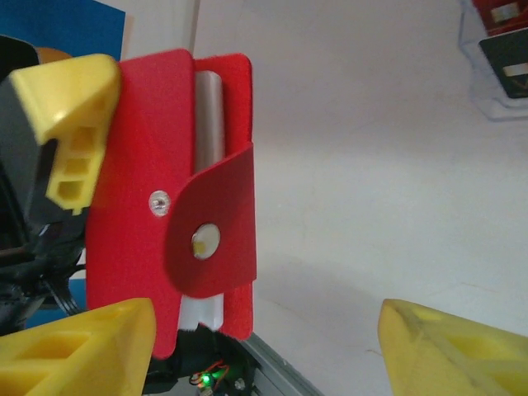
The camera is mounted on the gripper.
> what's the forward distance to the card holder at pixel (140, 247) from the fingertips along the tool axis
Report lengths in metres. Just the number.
0.032
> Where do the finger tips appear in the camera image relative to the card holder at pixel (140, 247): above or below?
Below.
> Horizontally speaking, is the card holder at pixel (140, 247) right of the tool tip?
No.
